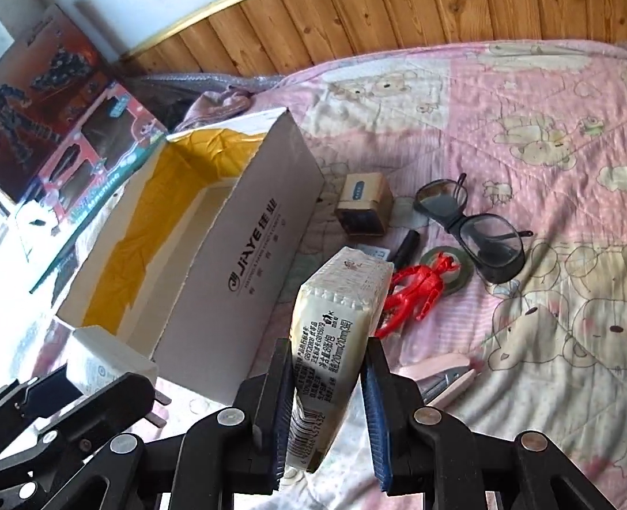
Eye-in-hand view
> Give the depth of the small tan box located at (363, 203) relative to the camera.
0.351 m
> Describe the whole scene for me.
A black gripper is holding a pale package with printed text and a barcode over a patterned quilt. An open white cardboard box with yellow tape inside is on the left, and glasses, a red figure and other small items lie on the quilt. Wooden panelling runs along the wall at the back.
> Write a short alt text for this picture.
A robot gripper holds a printed package above a bed scattered with small items and an open box.
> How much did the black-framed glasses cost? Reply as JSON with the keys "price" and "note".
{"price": null, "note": "The price can't be told from the photo."}
